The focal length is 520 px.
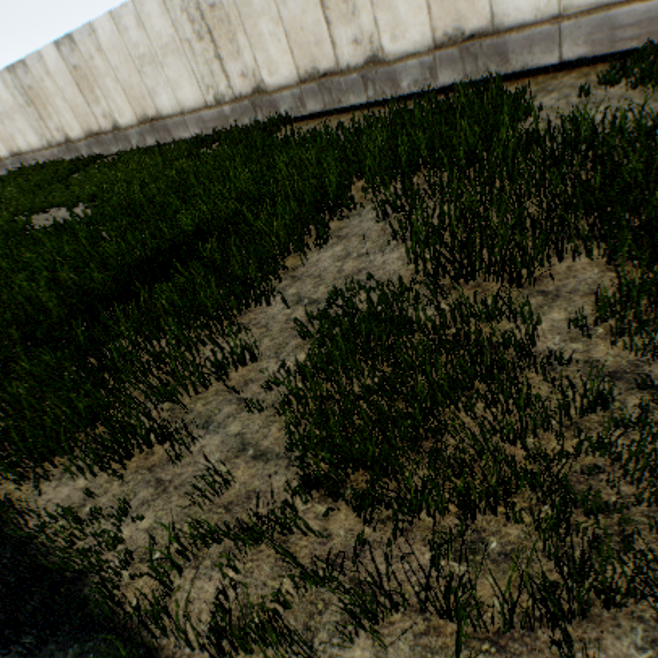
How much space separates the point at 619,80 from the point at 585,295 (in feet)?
18.8

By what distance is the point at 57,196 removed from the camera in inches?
621

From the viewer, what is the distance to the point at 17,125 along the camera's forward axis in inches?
904

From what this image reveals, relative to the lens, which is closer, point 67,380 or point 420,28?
point 67,380

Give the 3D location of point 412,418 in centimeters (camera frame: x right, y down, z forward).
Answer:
(58, 64, 354)

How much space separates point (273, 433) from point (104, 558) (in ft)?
4.95

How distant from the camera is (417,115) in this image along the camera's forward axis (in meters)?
9.10

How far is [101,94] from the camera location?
1829 centimetres

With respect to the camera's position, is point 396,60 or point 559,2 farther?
point 396,60

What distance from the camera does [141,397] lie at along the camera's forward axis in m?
5.24

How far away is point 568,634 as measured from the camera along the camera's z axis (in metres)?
2.20

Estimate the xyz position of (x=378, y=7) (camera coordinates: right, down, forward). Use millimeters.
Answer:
(1000, -6428, 11206)

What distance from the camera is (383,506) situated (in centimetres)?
320

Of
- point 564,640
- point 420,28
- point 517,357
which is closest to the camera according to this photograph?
point 564,640

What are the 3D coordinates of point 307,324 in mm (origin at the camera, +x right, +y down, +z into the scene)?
(-227, -15, 5385)

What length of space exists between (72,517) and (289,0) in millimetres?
12101

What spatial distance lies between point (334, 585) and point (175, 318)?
13.0ft

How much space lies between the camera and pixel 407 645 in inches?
96.2

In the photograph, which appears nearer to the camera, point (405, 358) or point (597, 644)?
point (597, 644)

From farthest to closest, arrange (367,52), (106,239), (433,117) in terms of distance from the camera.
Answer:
(367,52) > (106,239) > (433,117)

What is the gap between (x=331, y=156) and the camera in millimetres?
9102

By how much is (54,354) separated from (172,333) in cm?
161

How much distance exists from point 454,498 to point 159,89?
54.9 ft
